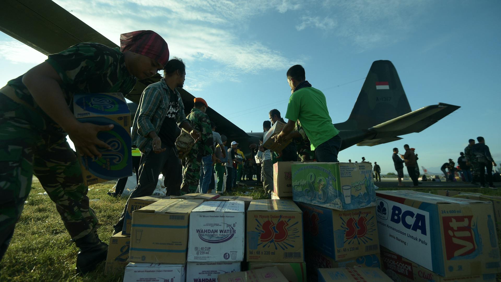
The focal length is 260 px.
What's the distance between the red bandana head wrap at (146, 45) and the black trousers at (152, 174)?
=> Measured in 3D, the distance from the red bandana head wrap at (146, 45) to the black trousers at (152, 174) is 3.3 feet.
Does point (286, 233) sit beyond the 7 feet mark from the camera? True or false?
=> False
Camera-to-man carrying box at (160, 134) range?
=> From the viewpoint of this photo, the man carrying box at (160, 134) is 7.3 feet away.
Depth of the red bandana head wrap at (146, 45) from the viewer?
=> The red bandana head wrap at (146, 45) is at a depth of 4.8 feet.
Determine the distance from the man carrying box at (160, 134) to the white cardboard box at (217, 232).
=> Straight-line distance, the man carrying box at (160, 134) to the white cardboard box at (217, 232): 4.0 feet.
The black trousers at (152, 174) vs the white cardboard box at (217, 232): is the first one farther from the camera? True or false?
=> True
